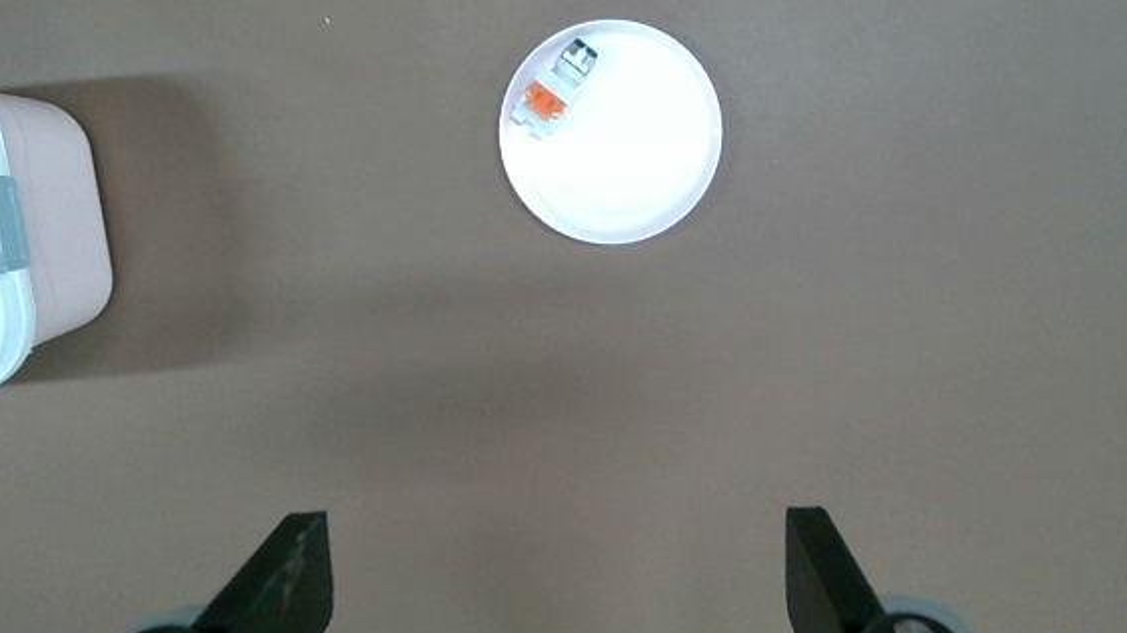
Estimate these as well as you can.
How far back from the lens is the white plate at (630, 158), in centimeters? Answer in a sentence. The white plate at (630, 158) has a depth from the camera of 65.7 cm.
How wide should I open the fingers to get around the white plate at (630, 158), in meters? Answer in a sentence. The width of the white plate at (630, 158) is 0.183 m.
